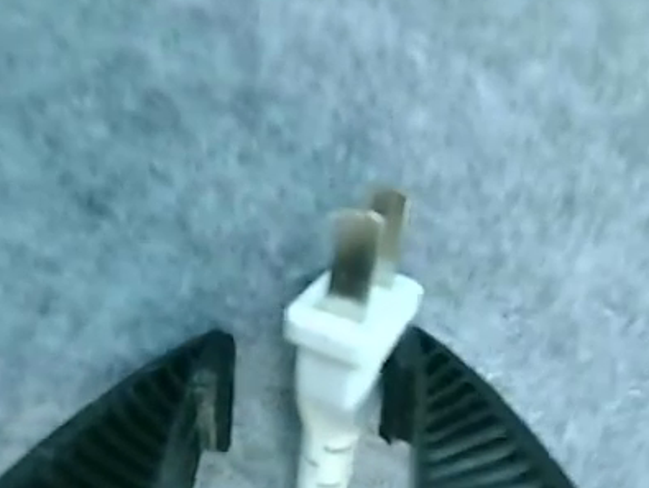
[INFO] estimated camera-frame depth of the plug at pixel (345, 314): 11 centimetres.
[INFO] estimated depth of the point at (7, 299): 11 centimetres.
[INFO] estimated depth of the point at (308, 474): 13 centimetres.
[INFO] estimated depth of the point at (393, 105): 12 centimetres.
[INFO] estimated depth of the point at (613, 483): 15 centimetres.
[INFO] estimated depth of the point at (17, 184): 11 centimetres.
